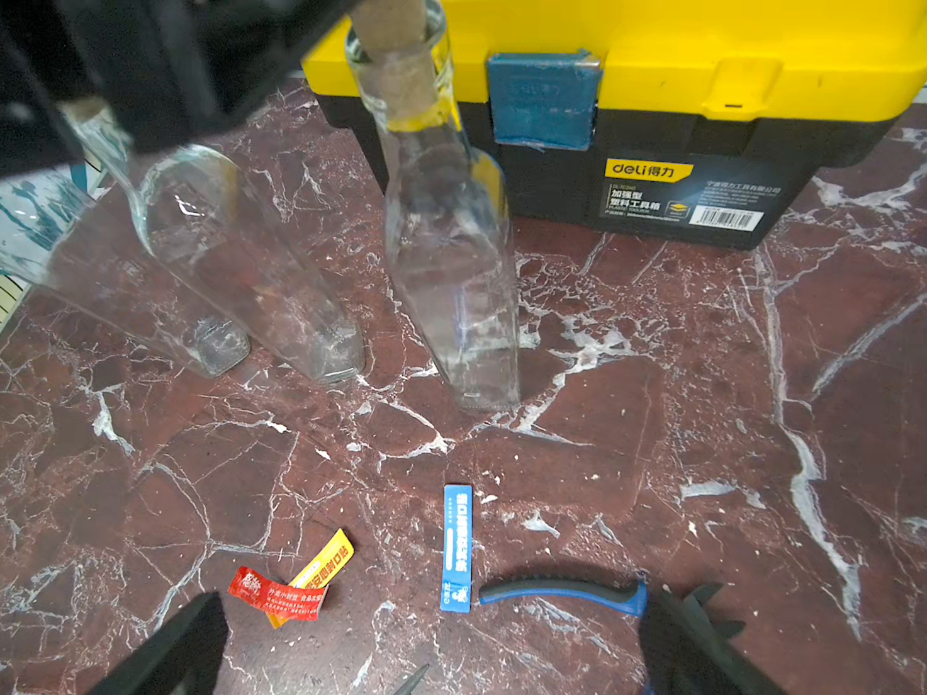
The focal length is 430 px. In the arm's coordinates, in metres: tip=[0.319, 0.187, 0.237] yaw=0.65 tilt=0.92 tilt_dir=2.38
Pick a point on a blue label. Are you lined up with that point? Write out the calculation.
Blue label: at (456, 546)
Where the gripper would land if it went straight down: (495, 595)
Error right in the picture ≈ -0.028 m
Error up in the picture ≈ 0.030 m
Picture right, in the arm's axes = (cos(yaw), sin(yaw)) = (cos(0.65), sin(0.65)) = (0.796, 0.605)
Picture up, in the arm's axes = (-sin(yaw), cos(yaw)) = (-0.605, 0.796)
Move = error right × picture right + error up × picture up = -0.028 × (0.796, 0.605) + 0.030 × (-0.605, 0.796) = (-0.040, 0.007) m
Target = tip + move = (0.319, 0.187) + (-0.040, 0.007) = (0.279, 0.194) m
Distance to move = √((-0.040)² + 0.007²) = 0.041 m
Lined up (within 0.02 m)? 0.041 ≥ 0.02, so no
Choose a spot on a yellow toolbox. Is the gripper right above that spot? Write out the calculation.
Yellow toolbox: at (620, 39)
Where the gripper would land if it went straight down: (495, 595)
Error right in the picture ≈ 0.093 m
Error up in the picture ≈ 0.257 m
Picture right, in the arm's axes = (cos(yaw), sin(yaw)) = (cos(0.65), sin(0.65)) = (0.796, 0.605)
Picture up, in the arm's axes = (-sin(yaw), cos(yaw)) = (-0.605, 0.796)
Move = error right × picture right + error up × picture up = 0.093 × (0.796, 0.605) + 0.257 × (-0.605, 0.796) = (-0.081, 0.261) m
Target = tip + move = (0.319, 0.187) + (-0.081, 0.261) = (0.238, 0.448) m
Distance to move = √((-0.081)² + 0.261²) = 0.273 m
Lined up (within 0.02 m)? 0.273 ≥ 0.02, so no
